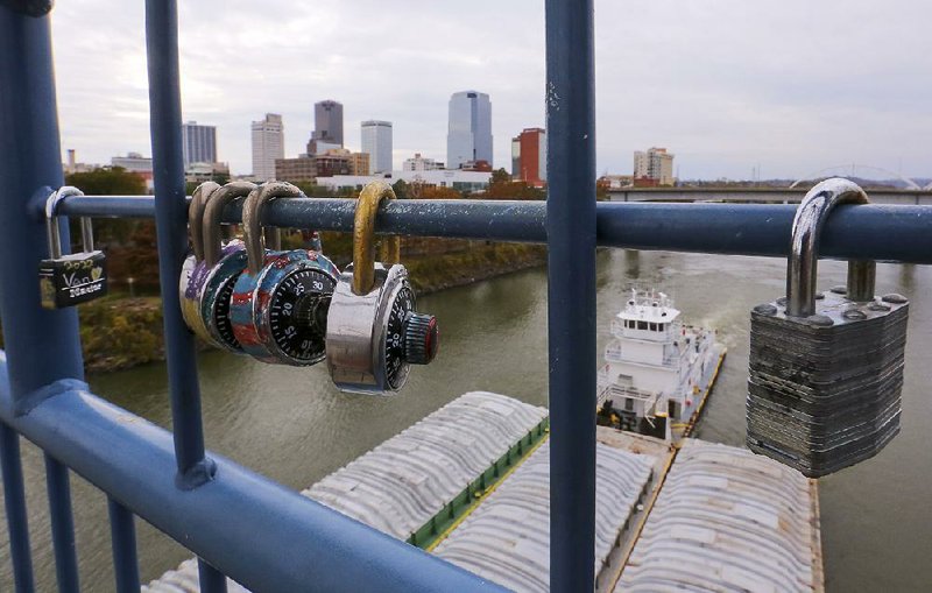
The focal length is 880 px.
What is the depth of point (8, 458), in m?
0.538
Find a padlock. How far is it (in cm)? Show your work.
Pixel: (826, 355)
Opposite edges: (817, 477), (835, 178)
Span in pixels = √((835 - 817)² + (477 - 178)²) = 300 px
Physical span ≈ 8.7 cm
Depth = focal length × physical span / span in pixels = 880 × 8.7 / 300 = 25.5 cm
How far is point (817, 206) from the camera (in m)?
0.245
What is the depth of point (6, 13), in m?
0.469
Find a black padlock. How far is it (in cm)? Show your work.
Pixel: (70, 267)
Opposite edges: (62, 188), (75, 304)
Span in pixels = √((75 - 62)² + (304 - 188)²) = 117 px
Physical span ≈ 6.5 cm
Depth = focal length × physical span / span in pixels = 880 × 6.5 / 117 = 48.9 cm
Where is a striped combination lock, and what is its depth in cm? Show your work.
Pixel: (280, 291)
Opposite edges: (266, 184), (291, 364)
Span in pixels = √((291 - 266)² + (364 - 184)²) = 182 px
Physical span ≈ 7.3 cm
Depth = focal length × physical span / span in pixels = 880 × 7.3 / 182 = 35.3 cm
